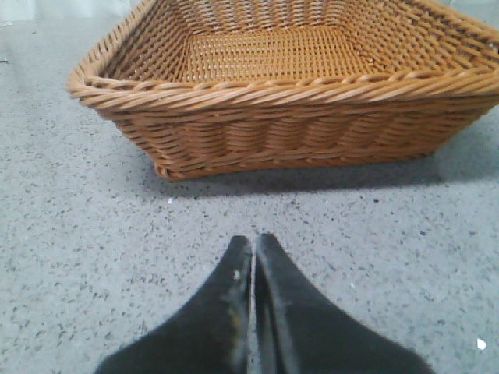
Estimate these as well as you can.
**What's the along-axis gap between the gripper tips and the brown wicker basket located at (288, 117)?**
Roughly 9 cm

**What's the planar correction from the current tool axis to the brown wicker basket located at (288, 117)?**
Right by 2 cm; up by 3 cm

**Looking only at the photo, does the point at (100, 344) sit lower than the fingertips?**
Yes

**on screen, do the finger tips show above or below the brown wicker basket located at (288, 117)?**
Below

